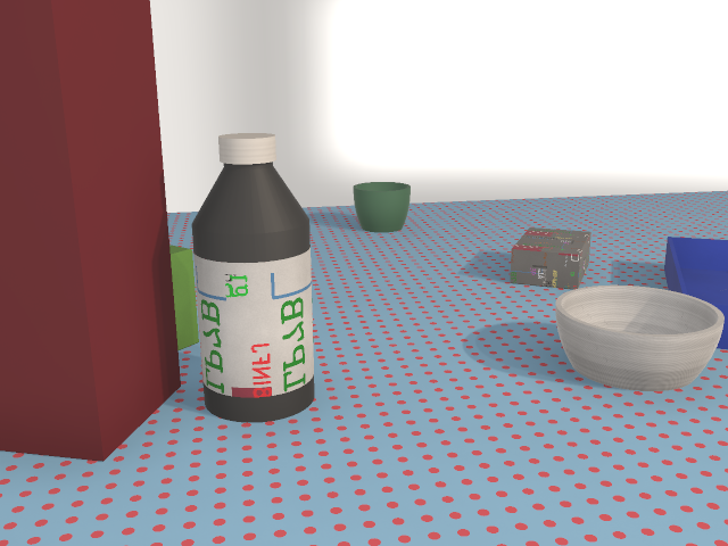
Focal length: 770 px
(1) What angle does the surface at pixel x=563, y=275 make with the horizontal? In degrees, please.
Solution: 90 degrees
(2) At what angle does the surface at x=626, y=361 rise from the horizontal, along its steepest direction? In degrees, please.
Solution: 75 degrees
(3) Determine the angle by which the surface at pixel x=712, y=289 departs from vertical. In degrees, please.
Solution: 90 degrees
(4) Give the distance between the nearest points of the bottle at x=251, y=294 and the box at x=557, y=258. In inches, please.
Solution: 10 inches
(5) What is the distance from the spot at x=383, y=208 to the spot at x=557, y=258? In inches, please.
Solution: 10 inches
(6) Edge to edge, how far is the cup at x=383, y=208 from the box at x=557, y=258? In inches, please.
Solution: 6 inches
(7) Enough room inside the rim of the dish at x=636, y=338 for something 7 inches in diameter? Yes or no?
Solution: no
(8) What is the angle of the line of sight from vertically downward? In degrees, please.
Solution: 74 degrees
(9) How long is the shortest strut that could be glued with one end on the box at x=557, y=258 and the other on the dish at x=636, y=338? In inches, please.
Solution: 4 inches
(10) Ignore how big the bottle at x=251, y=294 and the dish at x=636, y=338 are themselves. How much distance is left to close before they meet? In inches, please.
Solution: 6 inches
